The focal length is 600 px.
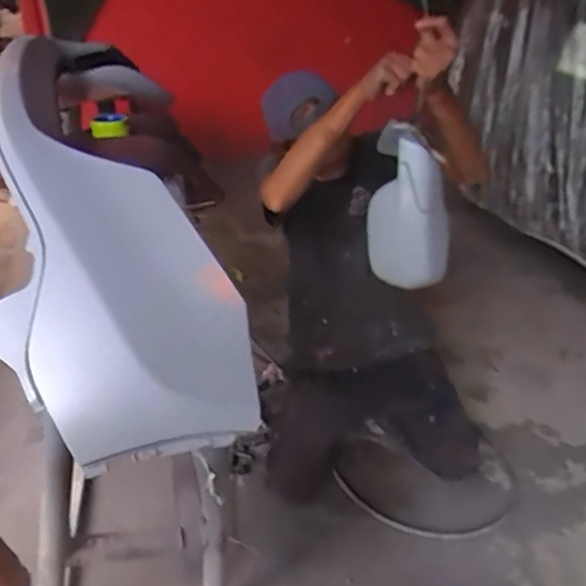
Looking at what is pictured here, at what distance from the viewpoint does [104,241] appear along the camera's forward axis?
1.080 meters

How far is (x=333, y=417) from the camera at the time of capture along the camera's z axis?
168.9 cm

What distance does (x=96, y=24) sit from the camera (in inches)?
97.10

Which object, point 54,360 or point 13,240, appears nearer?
point 54,360

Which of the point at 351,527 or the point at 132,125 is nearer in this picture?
the point at 351,527

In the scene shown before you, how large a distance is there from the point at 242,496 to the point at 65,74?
1352mm

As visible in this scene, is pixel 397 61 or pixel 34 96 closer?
pixel 397 61

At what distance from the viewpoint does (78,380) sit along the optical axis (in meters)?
0.805

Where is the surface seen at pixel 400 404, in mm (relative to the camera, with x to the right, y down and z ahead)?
(272, 283, 1516)

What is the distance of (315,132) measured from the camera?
1.286 m

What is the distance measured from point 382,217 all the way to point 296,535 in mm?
812

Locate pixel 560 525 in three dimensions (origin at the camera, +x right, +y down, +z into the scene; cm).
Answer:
(68.1, 59.4, 152.8)

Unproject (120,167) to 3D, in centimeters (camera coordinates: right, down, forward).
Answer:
(-30.0, -21.7, 104.2)

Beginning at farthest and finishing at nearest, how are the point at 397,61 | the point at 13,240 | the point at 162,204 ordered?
the point at 13,240 → the point at 397,61 → the point at 162,204

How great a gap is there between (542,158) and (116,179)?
1.338 metres

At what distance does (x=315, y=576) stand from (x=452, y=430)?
0.473 m

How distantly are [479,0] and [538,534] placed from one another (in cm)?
147.4

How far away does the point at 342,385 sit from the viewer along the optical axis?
1595 mm

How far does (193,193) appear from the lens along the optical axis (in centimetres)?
153.0

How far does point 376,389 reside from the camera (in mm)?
1542

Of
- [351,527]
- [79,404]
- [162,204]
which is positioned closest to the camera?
[79,404]

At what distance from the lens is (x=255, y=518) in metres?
1.520
